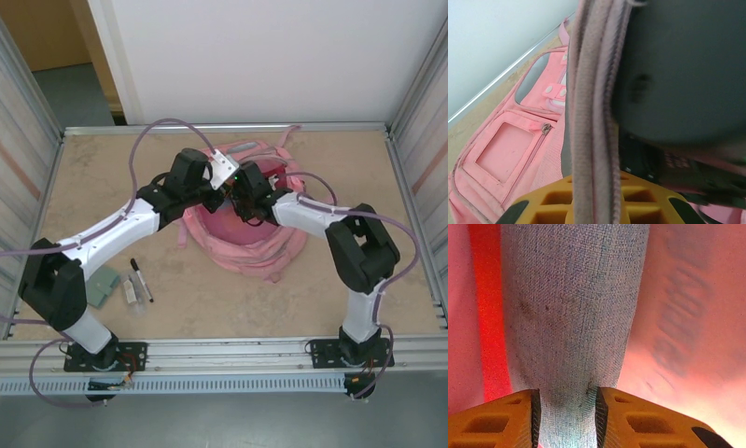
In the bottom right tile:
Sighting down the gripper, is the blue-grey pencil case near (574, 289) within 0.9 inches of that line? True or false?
false

